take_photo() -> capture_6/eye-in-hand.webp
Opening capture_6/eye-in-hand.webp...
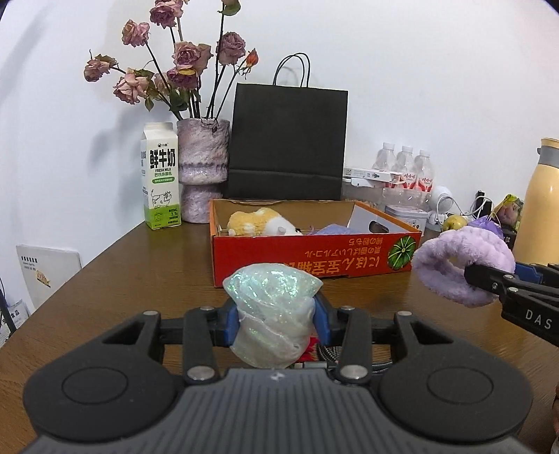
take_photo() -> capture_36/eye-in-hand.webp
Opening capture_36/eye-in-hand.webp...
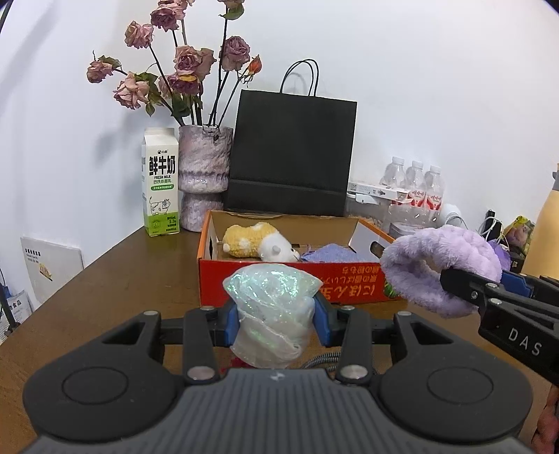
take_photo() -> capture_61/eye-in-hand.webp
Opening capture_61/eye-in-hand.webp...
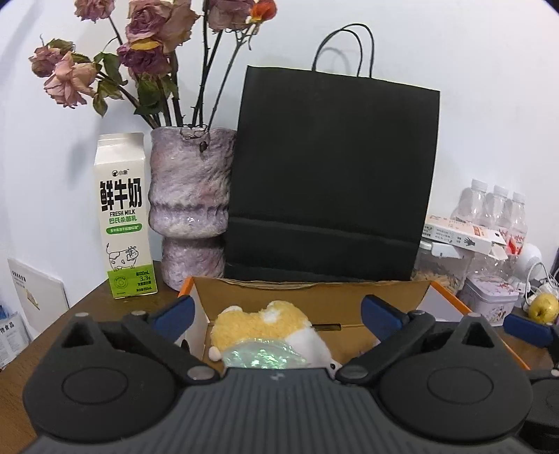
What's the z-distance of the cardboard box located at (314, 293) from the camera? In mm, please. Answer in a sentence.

The camera is 302 mm from the cardboard box located at (314, 293).

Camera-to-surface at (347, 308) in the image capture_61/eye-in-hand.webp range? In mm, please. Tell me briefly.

314 mm, roughly.

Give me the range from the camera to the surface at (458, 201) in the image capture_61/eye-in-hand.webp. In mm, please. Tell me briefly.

Depth: 392 mm.

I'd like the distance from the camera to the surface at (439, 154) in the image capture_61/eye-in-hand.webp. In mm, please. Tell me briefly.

It's roughly 373 mm from the lens.

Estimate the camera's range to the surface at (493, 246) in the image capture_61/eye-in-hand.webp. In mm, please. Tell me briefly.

Roughly 269 mm.

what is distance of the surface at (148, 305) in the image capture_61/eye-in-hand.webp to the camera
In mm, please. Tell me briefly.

About 326 mm.

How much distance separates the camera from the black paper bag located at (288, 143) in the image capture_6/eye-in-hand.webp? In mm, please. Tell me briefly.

Depth: 540 mm.

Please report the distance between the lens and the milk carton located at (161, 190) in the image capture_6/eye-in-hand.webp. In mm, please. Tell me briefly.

It's about 509 mm away.

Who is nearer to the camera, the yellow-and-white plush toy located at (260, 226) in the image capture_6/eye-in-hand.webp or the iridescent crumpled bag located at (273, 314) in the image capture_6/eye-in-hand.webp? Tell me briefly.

Pretty sure it's the iridescent crumpled bag.

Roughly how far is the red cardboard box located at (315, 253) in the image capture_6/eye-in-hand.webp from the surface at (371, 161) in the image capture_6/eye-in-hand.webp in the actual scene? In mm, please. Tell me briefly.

451 mm

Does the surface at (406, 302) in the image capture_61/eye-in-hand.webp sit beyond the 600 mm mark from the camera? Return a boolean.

false

